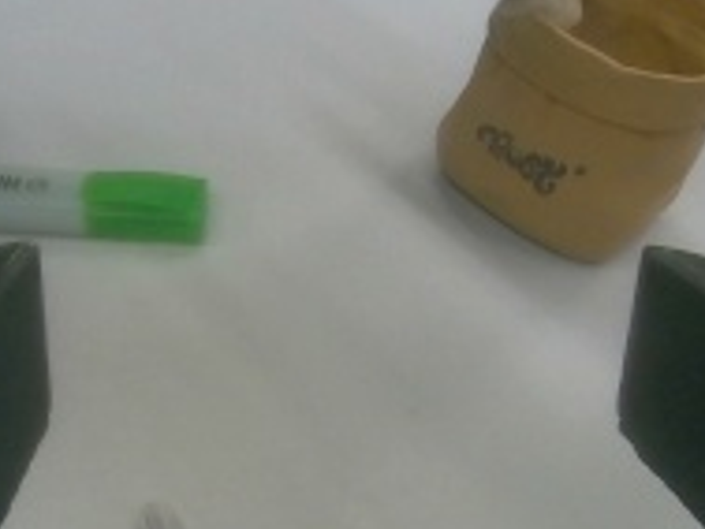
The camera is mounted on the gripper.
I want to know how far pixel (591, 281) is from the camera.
Roughly 28.3 centimetres.
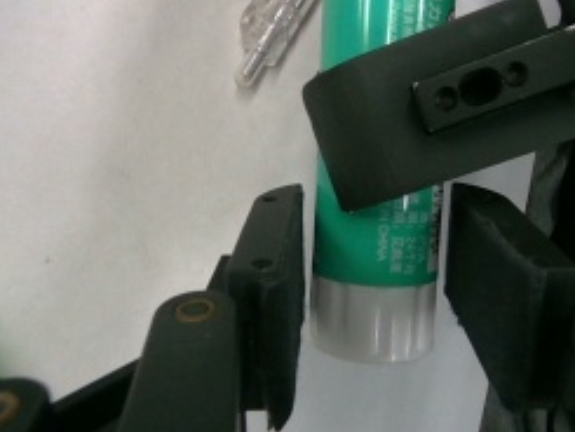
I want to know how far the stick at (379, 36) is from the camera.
Roughly 8.1 centimetres.
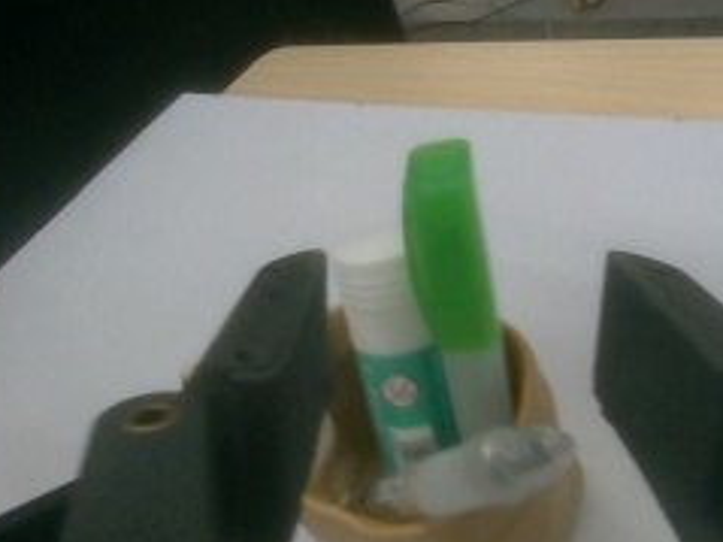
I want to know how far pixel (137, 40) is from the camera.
Roughly 102.4 centimetres.
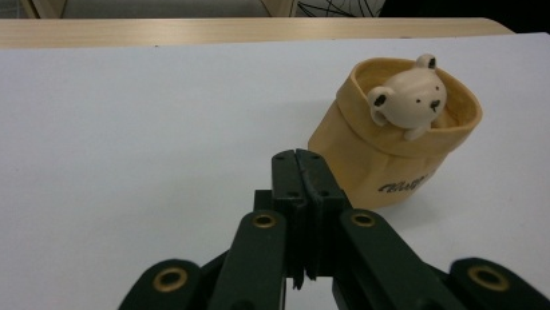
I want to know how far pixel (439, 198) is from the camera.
Roughly 21.8 centimetres.
